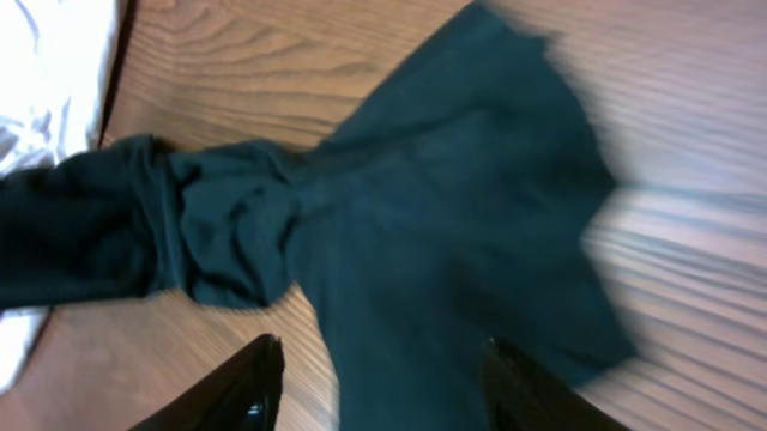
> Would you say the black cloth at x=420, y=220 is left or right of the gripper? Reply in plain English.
To bring the tool in line with the black cloth at x=420, y=220, nudge it right.
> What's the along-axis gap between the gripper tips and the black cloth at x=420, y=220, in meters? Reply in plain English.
In the gripper's forward direction, the gap from the tips to the black cloth at x=420, y=220 measures 0.109 m.
